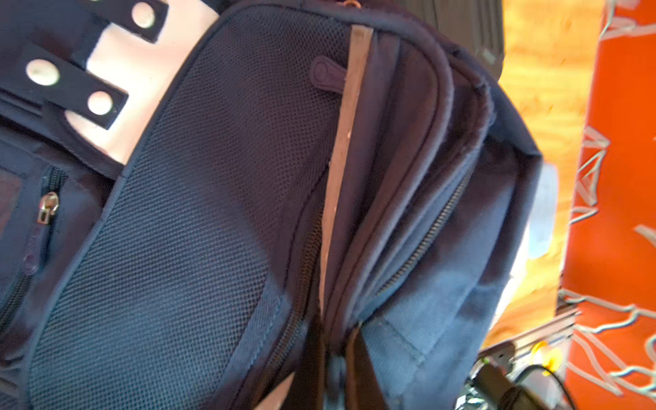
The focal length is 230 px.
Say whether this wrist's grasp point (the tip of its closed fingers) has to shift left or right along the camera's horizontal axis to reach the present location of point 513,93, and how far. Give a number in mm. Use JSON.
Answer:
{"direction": "right", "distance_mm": 296}

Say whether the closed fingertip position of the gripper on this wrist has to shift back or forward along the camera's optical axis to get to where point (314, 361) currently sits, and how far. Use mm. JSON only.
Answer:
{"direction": "back", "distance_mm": 24}

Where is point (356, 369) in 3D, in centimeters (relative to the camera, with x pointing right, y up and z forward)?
(0.7, -4.6, 6.6)

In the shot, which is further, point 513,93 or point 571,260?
point 571,260

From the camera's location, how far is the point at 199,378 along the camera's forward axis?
0.114 m

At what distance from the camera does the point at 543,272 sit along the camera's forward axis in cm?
48.5

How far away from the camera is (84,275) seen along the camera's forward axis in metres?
0.119

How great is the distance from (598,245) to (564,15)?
18.11 inches

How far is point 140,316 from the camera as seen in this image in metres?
0.116

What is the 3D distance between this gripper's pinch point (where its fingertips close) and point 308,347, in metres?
0.020

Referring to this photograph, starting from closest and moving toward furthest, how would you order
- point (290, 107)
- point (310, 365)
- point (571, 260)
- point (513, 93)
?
point (310, 365)
point (290, 107)
point (513, 93)
point (571, 260)

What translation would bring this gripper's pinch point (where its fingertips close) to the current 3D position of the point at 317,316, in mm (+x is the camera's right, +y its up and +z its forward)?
(-6, 5, 1)

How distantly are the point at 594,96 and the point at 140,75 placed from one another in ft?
2.535

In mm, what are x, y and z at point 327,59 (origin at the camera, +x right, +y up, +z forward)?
(-2, 59, 106)

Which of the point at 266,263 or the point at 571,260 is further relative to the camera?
the point at 571,260

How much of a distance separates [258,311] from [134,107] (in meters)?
0.131

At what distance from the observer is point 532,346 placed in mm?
522

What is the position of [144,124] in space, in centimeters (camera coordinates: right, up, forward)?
(-11.1, 4.0, 13.5)

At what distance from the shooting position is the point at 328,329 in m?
0.083

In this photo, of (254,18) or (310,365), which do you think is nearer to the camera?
(310,365)

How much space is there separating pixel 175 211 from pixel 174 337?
59mm

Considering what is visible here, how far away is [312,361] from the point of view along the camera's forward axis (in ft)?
0.229

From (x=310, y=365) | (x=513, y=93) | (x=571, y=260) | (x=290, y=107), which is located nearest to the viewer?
(x=310, y=365)

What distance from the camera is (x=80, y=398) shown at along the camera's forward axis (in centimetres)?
11.3

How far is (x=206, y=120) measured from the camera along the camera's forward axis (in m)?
0.125

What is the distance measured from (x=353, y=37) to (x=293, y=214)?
7.7 cm

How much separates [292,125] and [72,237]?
137 millimetres
